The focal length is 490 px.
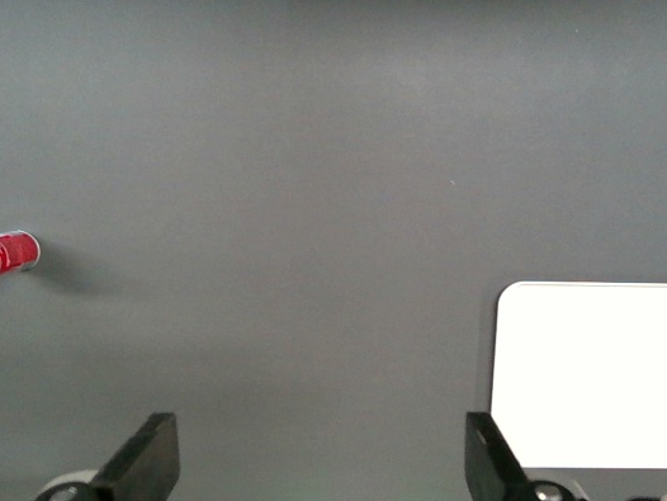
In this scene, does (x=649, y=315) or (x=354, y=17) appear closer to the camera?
(x=354, y=17)

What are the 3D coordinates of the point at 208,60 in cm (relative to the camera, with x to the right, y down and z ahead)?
(-15.4, -23.5, 60.6)

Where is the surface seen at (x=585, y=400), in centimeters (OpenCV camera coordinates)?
(34.6, 20.6, 65.6)

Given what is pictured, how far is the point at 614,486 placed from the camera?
2.209 ft

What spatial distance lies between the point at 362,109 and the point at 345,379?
35.5 cm

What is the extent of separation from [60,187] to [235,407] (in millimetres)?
367

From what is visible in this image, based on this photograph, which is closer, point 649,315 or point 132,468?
point 132,468

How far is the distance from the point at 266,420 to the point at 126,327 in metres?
0.226

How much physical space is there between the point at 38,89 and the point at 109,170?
130 millimetres

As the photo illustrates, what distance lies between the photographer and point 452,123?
0.613 metres

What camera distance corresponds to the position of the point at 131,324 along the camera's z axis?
0.652m

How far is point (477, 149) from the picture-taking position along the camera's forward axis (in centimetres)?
61.7

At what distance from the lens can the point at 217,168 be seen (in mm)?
623

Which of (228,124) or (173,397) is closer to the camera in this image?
(228,124)

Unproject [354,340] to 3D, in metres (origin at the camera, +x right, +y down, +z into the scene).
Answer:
(0.028, 0.120, 0.651)

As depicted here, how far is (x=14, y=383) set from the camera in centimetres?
66.6

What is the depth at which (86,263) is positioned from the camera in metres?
0.642

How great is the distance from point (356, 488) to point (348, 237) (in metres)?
0.355

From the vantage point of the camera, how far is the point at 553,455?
0.667m

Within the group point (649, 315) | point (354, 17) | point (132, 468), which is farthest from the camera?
point (649, 315)

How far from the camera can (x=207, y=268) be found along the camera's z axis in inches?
25.22

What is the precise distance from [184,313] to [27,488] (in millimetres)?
342

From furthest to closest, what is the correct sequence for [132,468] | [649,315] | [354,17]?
1. [649,315]
2. [354,17]
3. [132,468]
